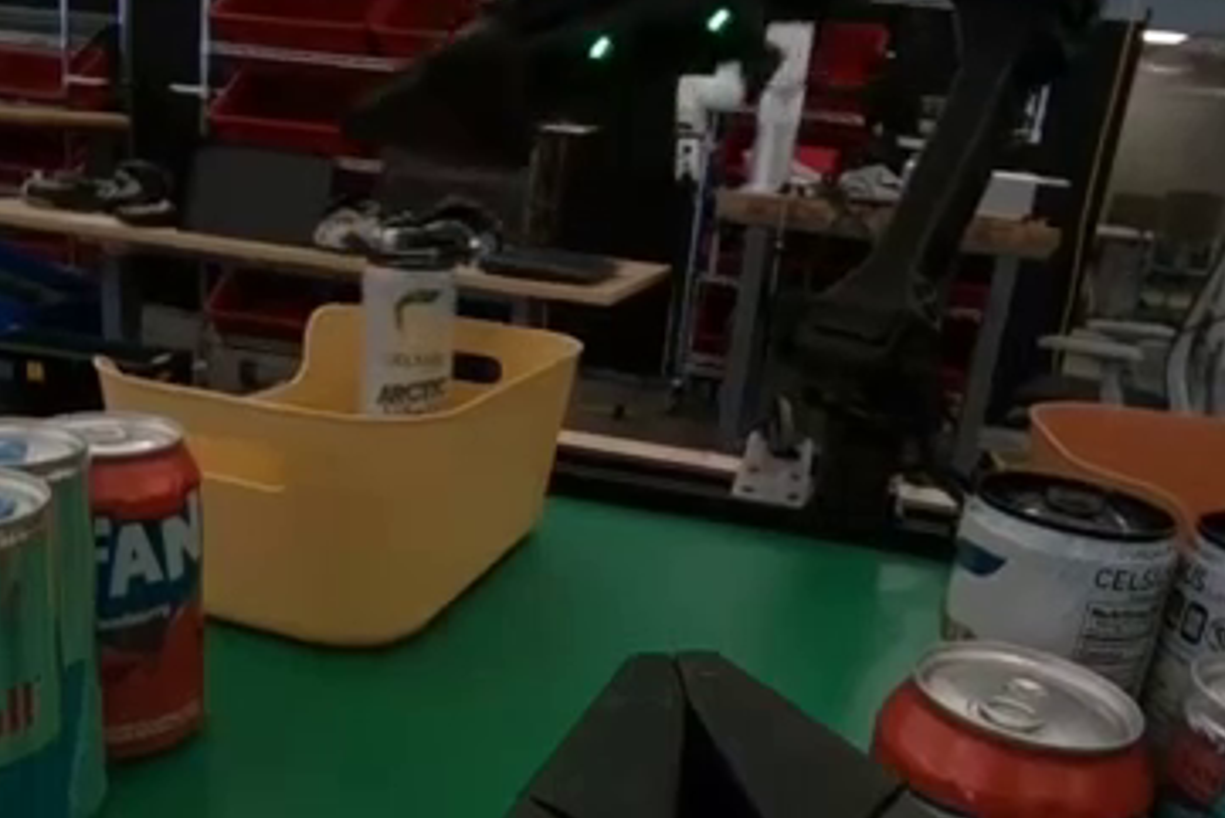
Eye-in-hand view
(1) Someone meant to say 'the left one' of the white can at [1067, 544] and the blue-silver can at [39, 449], as the camera sees them, but said 'the right one' by mistake. Which did they intend, the white can at [1067, 544] or the blue-silver can at [39, 449]?
a: the white can
b: the blue-silver can
Solution: b: the blue-silver can
(2) If someone said the blue-silver can at [39, 449] is to the right of the white can at [1067, 544] in this photo, would they be right?
a: yes
b: no
Solution: b: no
